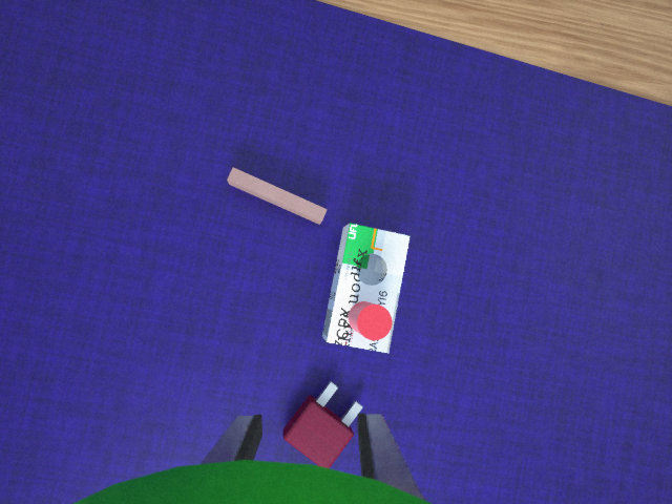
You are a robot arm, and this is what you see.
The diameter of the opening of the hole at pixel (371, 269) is 21 mm.
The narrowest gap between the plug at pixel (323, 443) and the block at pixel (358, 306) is 28 mm.
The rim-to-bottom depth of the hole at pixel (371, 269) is 11 mm.
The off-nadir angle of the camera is 9 deg.
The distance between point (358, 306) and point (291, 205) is 82 mm.
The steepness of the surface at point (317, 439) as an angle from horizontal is 0 deg.
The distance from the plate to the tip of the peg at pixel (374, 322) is 31 mm.
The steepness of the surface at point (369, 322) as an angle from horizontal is 0 deg.
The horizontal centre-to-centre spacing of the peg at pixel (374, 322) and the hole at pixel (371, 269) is 32 mm.
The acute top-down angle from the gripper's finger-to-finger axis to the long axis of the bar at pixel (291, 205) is 24 deg.
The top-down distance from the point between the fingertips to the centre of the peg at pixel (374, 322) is 51 mm.
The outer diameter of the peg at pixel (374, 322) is 21 mm.
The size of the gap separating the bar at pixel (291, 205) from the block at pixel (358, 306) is 17 mm.
